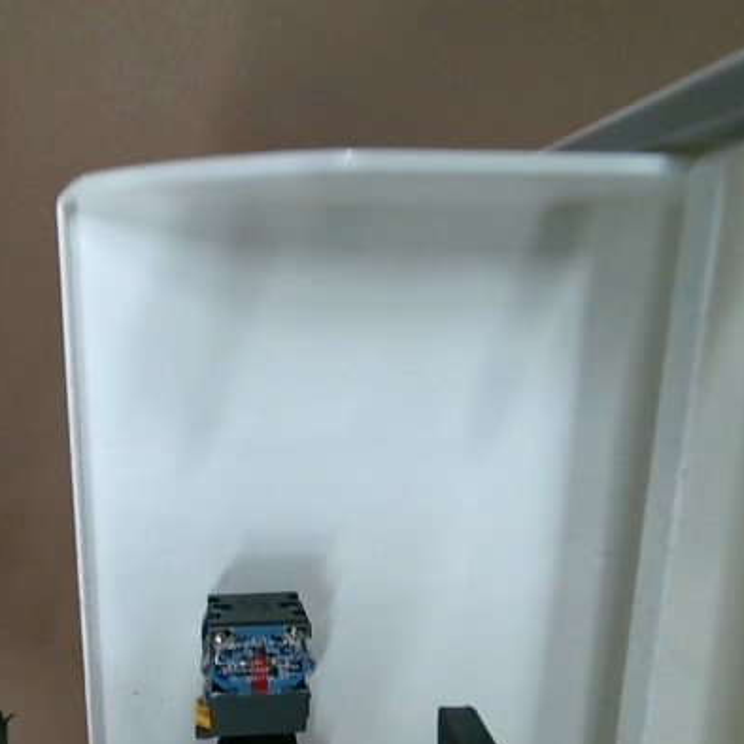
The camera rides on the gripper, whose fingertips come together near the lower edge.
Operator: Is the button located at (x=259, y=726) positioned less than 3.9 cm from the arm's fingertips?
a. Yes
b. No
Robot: b
